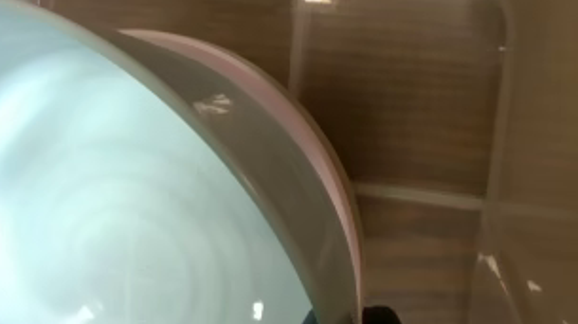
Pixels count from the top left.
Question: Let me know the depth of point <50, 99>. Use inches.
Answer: 5.5 inches

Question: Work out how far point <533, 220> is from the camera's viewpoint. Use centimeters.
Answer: 19.5 centimeters

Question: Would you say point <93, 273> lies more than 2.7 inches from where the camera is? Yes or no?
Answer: Yes

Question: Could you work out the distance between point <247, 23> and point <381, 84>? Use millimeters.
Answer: 52 millimeters

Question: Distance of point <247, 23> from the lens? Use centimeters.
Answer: 21.4 centimeters

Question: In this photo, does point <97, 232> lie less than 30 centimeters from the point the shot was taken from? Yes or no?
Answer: Yes

